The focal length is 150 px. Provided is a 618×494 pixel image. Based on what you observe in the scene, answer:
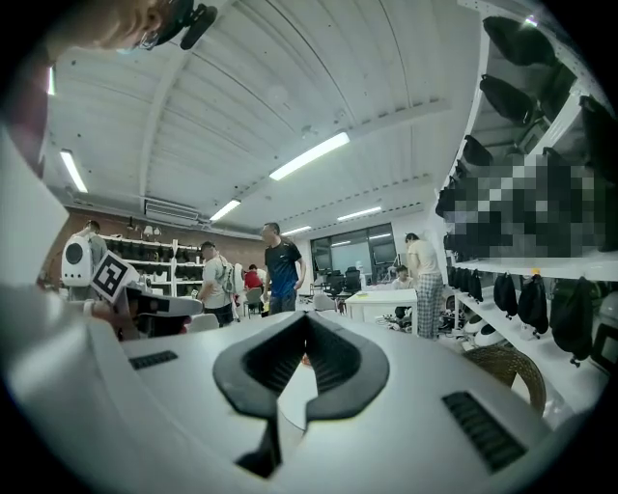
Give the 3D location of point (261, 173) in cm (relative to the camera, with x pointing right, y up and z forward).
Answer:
(-84.9, 122.6, 240.9)

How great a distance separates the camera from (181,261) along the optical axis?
109.87 inches

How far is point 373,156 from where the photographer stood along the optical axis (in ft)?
7.091

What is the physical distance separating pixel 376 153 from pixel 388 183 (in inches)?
46.01

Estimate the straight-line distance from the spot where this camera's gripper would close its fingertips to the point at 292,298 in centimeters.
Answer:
165.2

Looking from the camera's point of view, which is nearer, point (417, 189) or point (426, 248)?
point (426, 248)

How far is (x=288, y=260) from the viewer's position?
1.674m

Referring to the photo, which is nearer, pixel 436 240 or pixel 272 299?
pixel 272 299

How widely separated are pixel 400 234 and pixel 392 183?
1.989 meters

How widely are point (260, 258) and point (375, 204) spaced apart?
170.63 inches

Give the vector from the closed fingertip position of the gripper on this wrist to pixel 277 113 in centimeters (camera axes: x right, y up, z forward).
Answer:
(-35.4, 155.6, 125.4)

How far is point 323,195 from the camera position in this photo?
3418 mm

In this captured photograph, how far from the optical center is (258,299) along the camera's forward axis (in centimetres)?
357.7

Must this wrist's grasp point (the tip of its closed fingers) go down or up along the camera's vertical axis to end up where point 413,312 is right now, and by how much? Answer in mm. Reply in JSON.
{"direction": "down", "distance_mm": 675}

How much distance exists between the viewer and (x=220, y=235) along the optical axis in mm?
4272

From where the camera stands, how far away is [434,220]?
3.655m

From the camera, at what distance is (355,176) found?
2704 millimetres

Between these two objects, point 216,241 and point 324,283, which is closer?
point 216,241

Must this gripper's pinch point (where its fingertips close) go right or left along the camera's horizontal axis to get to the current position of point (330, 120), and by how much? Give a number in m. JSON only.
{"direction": "right", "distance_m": 0.286}

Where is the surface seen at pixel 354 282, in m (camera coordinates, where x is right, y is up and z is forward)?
(1.515, -1.341, 4.522)

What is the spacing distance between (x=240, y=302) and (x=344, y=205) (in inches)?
153.07

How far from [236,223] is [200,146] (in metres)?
3.242

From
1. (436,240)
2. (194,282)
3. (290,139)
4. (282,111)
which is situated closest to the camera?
(282,111)

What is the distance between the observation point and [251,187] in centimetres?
273.0

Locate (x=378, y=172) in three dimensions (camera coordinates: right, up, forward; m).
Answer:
(1.392, 1.382, 2.587)

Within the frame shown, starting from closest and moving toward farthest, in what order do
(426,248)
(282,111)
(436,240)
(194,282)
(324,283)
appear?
(282,111), (426,248), (194,282), (436,240), (324,283)

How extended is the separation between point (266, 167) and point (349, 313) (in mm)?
2537
